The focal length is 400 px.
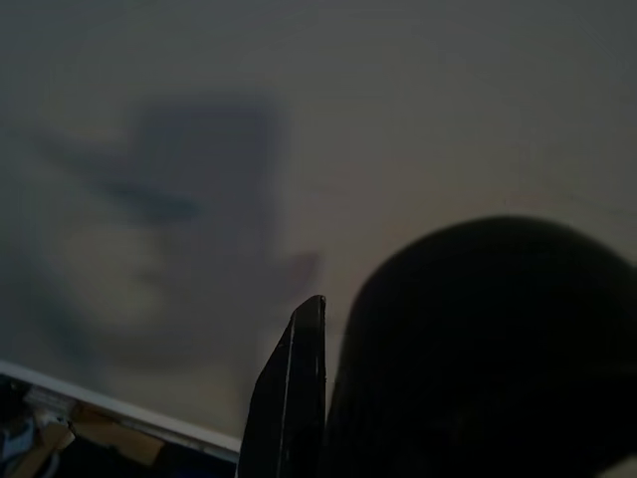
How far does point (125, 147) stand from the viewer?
0.630 feet

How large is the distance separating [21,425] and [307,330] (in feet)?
1.980

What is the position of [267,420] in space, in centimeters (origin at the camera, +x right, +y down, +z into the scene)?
(-1.0, 3.5, 7.6)

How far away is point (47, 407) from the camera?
1.690 ft

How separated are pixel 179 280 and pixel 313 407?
21.0 centimetres

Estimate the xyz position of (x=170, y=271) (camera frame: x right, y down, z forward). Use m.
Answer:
(-0.096, 0.023, 0.261)

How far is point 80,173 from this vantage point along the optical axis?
0.700ft

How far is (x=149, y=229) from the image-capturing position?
9.23 inches

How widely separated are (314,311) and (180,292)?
0.198 metres

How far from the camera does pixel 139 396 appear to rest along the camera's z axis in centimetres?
45.1

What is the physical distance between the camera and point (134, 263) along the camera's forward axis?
0.868 feet

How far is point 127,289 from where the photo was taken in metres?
0.292

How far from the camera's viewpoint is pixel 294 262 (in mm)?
221

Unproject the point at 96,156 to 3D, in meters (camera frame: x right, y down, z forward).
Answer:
(-0.112, -0.039, 0.202)

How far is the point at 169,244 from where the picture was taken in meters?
0.240
